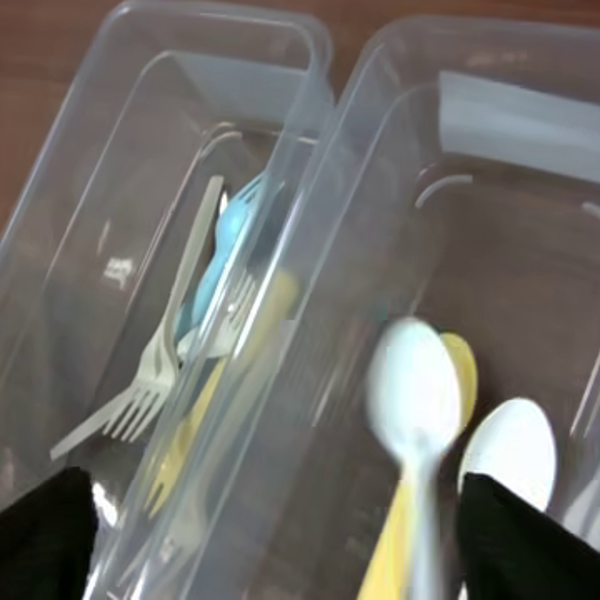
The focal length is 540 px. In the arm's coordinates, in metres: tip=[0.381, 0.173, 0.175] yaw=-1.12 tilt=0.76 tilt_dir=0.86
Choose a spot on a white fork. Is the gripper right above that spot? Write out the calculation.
White fork: pixel (130, 410)
Spot straight below the gripper: (408, 460)
Offset right in the image ≈ -0.154 m
Offset up in the image ≈ 0.024 m
Image right, in the arm's axes = (cos(yaw), sin(yaw)) = (cos(-1.12), sin(-1.12)) = (0.436, -0.900)
Image up, in the arm's axes = (-sin(yaw), cos(yaw)) = (0.900, 0.436)
Move = offset right × image right + offset up × image up = -0.154 × (0.436, -0.900) + 0.024 × (0.900, 0.436) = (-0.046, 0.149) m
Goal = tip + move = (0.381, 0.173) + (-0.046, 0.149) = (0.335, 0.322) m
Distance to move = √((-0.046)² + 0.149²) = 0.156 m
Lined up (within 0.02 m)? 0.156 ≥ 0.02, so no
